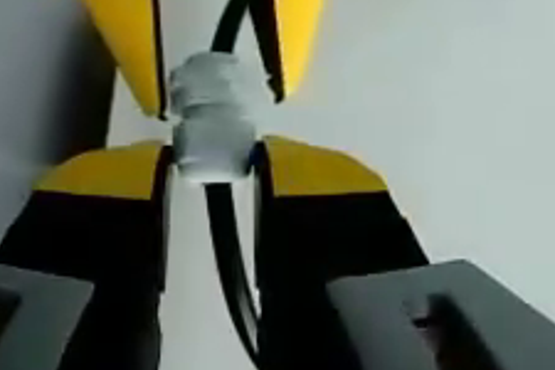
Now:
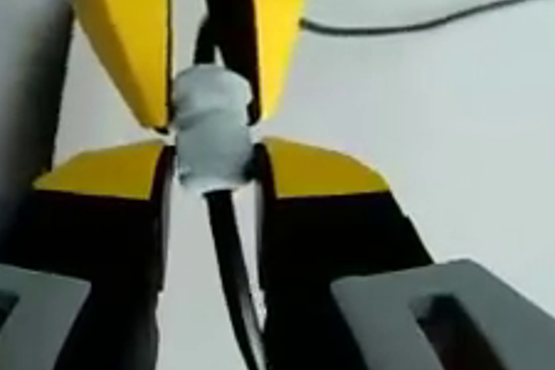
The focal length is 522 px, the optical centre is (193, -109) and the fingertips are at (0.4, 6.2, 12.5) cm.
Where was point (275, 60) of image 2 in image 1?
[295, 38]
